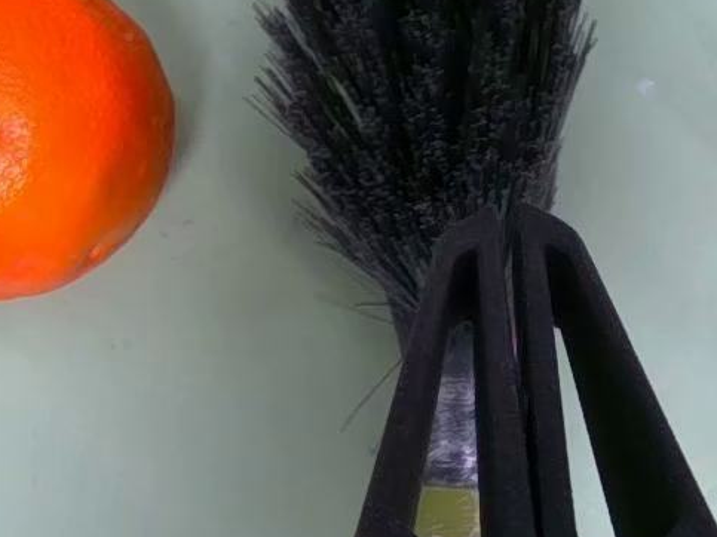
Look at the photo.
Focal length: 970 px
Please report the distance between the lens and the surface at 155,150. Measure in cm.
20.1 cm
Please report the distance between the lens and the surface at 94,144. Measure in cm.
18.2 cm
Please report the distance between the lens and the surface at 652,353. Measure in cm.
23.8 cm
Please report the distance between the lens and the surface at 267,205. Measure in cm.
24.2 cm
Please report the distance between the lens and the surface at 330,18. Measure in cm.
17.0 cm
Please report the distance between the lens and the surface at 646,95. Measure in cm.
24.3 cm
